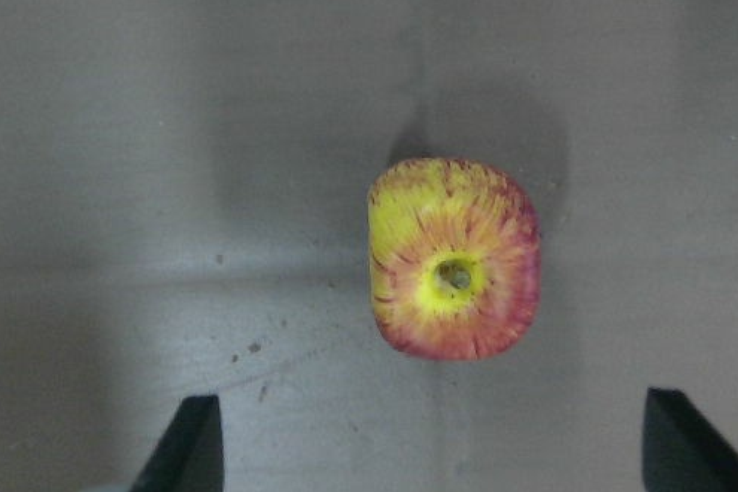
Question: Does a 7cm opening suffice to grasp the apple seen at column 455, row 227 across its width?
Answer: Yep

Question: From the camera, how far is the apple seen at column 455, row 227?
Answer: 22.0cm

